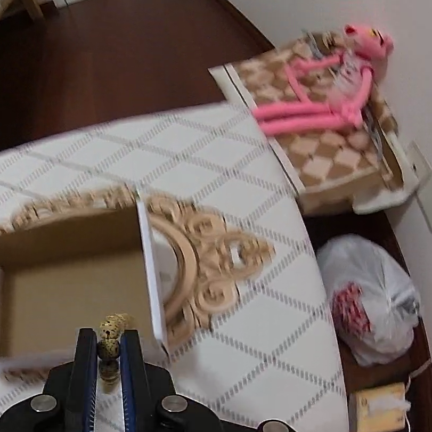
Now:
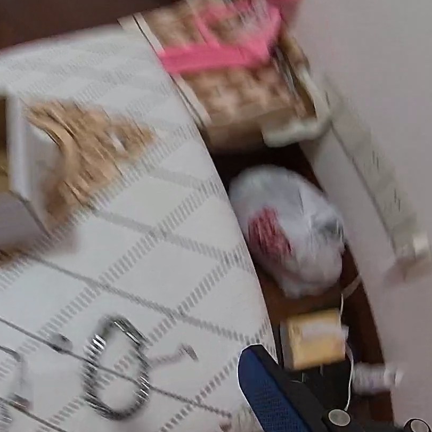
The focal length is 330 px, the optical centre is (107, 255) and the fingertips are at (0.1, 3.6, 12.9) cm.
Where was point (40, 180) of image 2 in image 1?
[163, 298]
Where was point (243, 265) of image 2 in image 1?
[337, 389]
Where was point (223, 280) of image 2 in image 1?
[319, 404]
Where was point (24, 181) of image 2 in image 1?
[158, 321]
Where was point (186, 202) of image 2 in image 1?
[298, 329]
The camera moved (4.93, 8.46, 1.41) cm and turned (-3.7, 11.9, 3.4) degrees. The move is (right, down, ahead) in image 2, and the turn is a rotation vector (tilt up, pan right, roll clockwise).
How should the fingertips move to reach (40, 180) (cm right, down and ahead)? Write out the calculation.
Match in image 1: (163, 298)
Lens distortion: small
With the camera's turn undone = (163, 298) rotated by (3.7, -11.9, -3.4) degrees = (96, 275)
Shift in y = 275 - 180 = 95 px
Pixels from centre = 275 - 255 = 20 px
Depth = (focal length · move down - pixels from centre · move ahead) / shift = (330 · 8.46 - 20 · 1.41) / 95 = (2791.8 - 28.2) / 95 = 2763.6 / 95 = 29.1 cm
Right of the camera ≈ -6.1 cm
Down from the camera ≈ -6.8 cm
Offset = (right, down, depth) - fingertips = (-6.1, -6.8, 29.1) - (0.1, 3.6, 12.9) = (-6.2, -10.4, 16.2) cm
Would closing now pinch that exact spot? no
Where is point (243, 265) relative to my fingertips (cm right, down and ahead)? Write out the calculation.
Match in image 1: (337, 389)
Lens distortion: too large to triangulate
Depth by eye ≈ 25.0 cm
Right of the camera ≈ 11.0 cm
Down from the camera ≈ 0.8 cm
Offset = (right, down, depth) - fingertips = (11.0, 0.8, 25.0) - (0.1, 3.6, 12.9) = (10.9, -2.8, 12.1) cm
Would closing now pinch that exact spot? no
